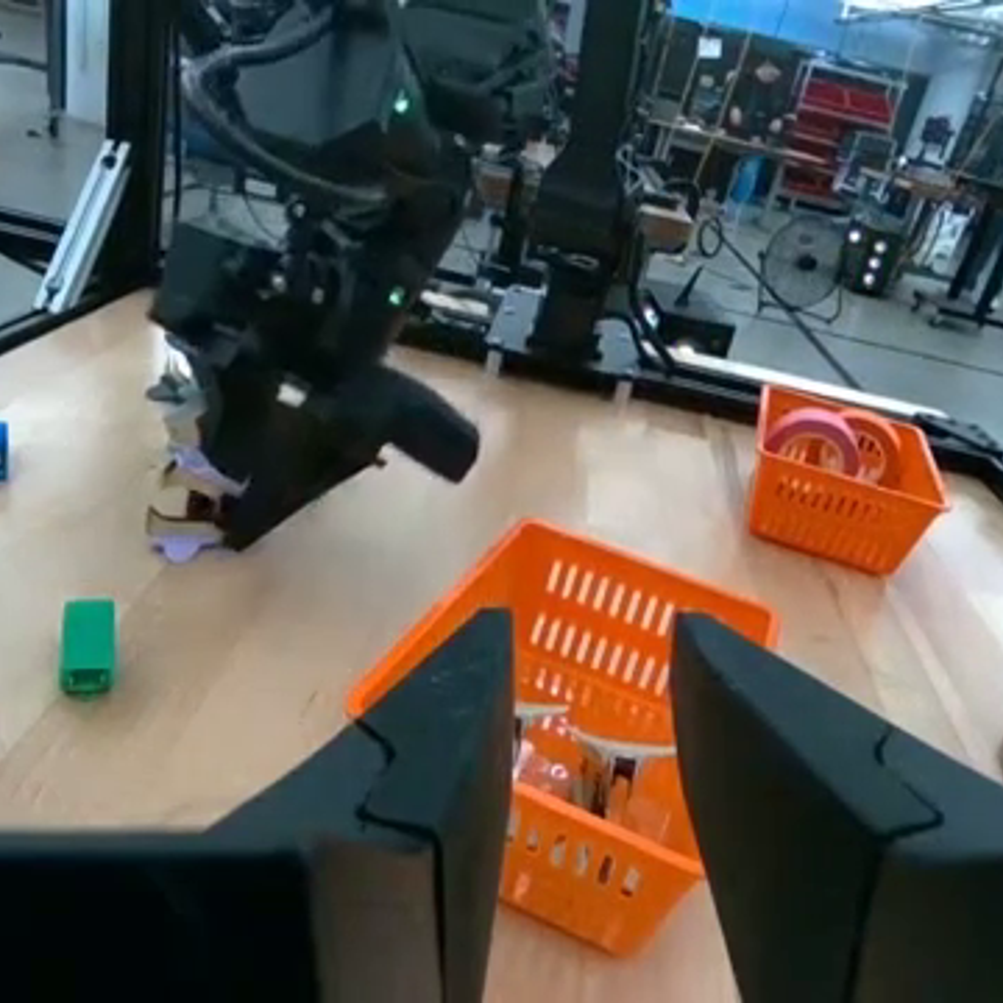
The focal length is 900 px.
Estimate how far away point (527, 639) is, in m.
0.385
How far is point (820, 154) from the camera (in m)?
3.723
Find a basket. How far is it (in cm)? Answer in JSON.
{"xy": [828, 514], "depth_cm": 52.6}
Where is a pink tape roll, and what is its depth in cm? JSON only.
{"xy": [809, 436], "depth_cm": 58.6}
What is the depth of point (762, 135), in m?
3.526
